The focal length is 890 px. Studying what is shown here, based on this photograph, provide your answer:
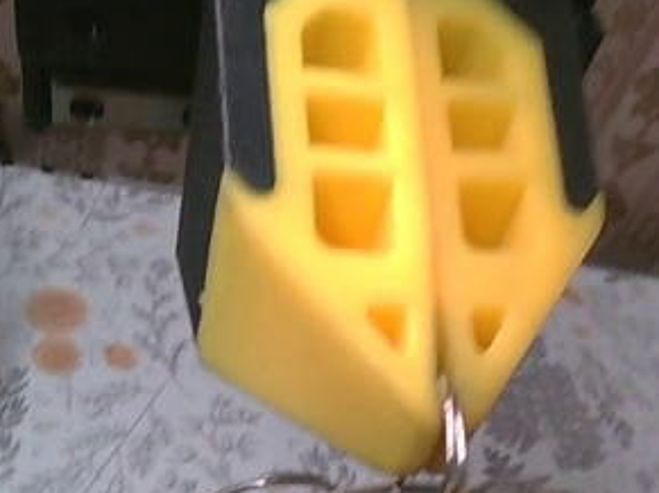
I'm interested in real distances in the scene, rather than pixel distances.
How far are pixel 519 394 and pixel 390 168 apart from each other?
1.903ft

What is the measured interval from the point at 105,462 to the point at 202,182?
435mm

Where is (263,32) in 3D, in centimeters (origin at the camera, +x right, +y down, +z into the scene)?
(-0.8, -2.6, 11.5)

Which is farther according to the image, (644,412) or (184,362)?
(644,412)

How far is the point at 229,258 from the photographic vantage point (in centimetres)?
10.9

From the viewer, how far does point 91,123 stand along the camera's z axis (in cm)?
17.0

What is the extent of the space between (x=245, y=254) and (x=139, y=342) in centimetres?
50.7

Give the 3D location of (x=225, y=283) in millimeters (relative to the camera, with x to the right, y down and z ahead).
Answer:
(-13, 5, 112)

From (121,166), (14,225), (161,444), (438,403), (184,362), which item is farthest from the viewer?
(121,166)

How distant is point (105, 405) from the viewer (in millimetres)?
550

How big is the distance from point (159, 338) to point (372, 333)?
20.45 inches

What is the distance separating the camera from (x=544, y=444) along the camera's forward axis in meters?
0.63

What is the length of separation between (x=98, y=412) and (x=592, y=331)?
1.378 ft

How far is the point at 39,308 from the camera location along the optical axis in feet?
1.96

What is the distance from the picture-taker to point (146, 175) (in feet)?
2.59

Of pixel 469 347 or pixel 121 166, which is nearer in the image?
pixel 469 347

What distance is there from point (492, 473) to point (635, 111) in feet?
1.26

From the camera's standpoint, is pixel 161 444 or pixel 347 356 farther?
pixel 161 444

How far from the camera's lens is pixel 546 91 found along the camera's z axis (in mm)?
123

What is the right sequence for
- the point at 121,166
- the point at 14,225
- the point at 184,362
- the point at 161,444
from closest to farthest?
the point at 161,444 < the point at 184,362 < the point at 14,225 < the point at 121,166

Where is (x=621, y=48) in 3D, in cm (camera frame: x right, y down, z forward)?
(25.0, -16.9, 75.6)

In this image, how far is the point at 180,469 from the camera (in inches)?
20.84

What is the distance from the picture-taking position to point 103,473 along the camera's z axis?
0.51 m
